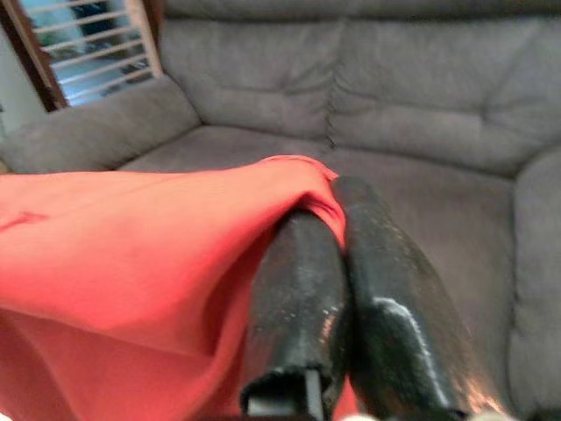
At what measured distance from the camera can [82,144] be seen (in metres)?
0.922

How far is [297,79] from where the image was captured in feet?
3.219

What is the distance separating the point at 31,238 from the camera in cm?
8.9

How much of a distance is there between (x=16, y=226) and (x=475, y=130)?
0.873 m

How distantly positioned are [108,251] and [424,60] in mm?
886

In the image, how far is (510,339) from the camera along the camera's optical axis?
0.454 m

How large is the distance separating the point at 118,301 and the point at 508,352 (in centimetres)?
51.9

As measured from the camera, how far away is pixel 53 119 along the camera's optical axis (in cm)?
94.8

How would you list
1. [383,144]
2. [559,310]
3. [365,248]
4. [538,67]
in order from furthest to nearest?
[383,144], [538,67], [559,310], [365,248]

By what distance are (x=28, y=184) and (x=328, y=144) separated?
2.955ft

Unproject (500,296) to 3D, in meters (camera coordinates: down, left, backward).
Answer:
(0.134, -0.323, -0.518)

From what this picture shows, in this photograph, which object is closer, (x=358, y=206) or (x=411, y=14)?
(x=358, y=206)

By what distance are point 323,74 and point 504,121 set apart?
17.64 inches

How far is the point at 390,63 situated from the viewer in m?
0.844

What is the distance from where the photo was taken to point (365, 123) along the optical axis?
905 millimetres

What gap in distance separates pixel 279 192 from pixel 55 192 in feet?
0.295

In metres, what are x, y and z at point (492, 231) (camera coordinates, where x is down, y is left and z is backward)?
(0.047, -0.370, -0.616)

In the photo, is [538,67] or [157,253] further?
[538,67]

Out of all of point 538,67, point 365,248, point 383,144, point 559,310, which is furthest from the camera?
point 383,144

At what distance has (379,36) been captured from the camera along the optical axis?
849 millimetres

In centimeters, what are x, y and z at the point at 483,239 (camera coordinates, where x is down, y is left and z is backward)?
(5.8, -34.7, -60.2)

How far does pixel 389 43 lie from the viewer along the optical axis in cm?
83.9
